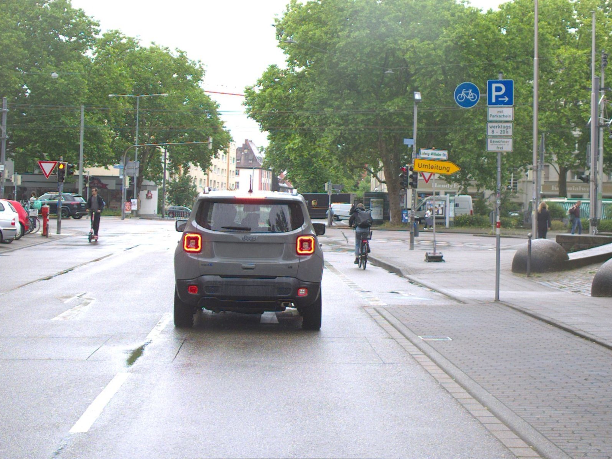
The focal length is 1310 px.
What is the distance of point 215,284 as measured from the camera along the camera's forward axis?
14976 millimetres

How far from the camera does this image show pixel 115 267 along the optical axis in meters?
28.8

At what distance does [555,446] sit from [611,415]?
1.39 m

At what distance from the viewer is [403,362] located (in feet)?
41.5

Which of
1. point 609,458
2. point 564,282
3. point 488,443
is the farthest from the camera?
point 564,282

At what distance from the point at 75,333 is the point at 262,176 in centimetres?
276

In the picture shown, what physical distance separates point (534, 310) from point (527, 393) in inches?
339

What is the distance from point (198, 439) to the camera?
8362 mm

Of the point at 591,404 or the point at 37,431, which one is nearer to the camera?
the point at 37,431

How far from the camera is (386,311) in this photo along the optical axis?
61.6 feet

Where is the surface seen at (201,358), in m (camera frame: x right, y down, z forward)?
(-1.01, 1.24, 12.68)

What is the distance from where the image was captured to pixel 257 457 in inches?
304

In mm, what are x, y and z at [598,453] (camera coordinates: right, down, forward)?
(1776, 1357, 8018)

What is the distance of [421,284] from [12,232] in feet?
61.3

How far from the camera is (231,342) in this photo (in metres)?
14.4

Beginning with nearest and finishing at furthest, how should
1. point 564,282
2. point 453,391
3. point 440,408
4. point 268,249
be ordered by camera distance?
point 440,408
point 453,391
point 268,249
point 564,282

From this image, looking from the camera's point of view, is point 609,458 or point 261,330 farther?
point 261,330

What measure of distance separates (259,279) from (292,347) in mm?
1317

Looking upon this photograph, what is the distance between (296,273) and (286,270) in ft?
0.38

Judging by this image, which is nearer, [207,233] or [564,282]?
[207,233]

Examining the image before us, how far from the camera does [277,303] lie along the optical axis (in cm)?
1506

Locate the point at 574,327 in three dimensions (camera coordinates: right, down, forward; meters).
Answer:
(3.32, 1.21, 16.29)

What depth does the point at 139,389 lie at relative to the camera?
10422mm
